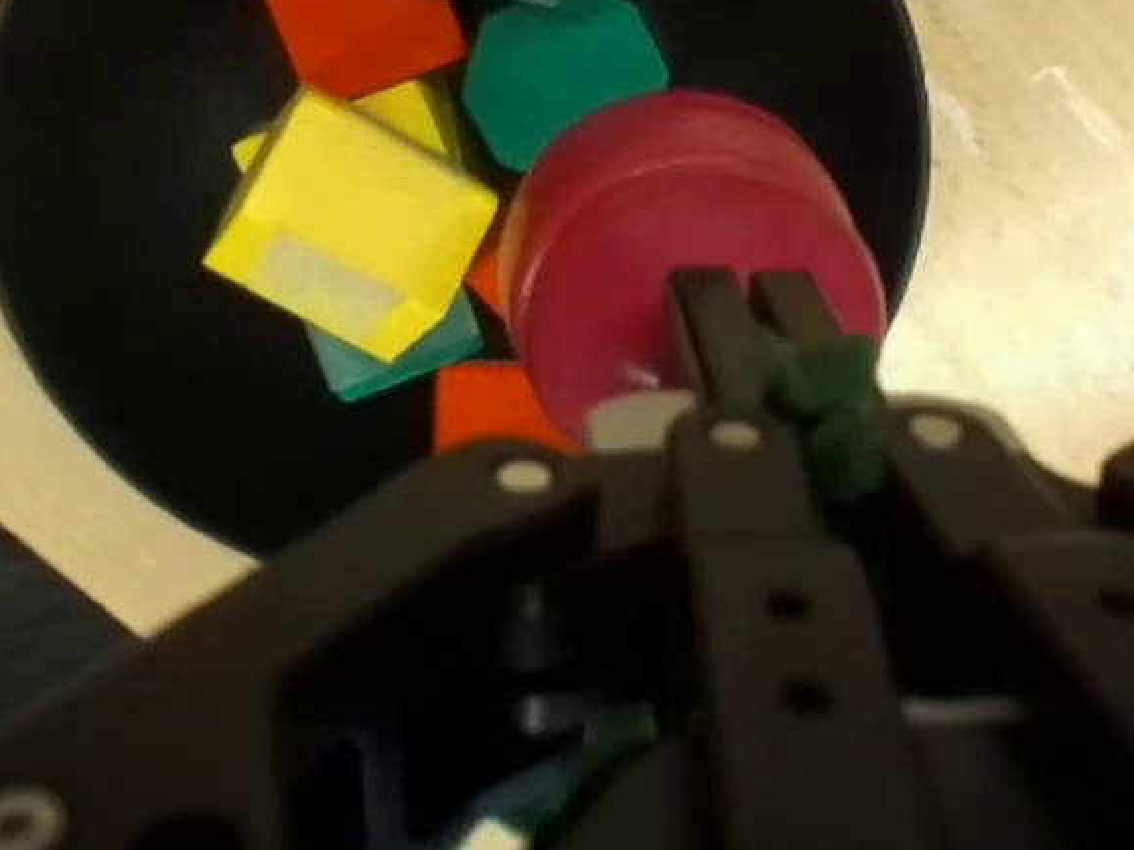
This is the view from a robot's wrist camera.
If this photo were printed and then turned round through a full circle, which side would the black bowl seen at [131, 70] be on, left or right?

Left

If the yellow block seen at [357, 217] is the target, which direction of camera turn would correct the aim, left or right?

Left

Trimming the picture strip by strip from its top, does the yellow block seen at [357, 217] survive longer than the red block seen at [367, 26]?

Yes

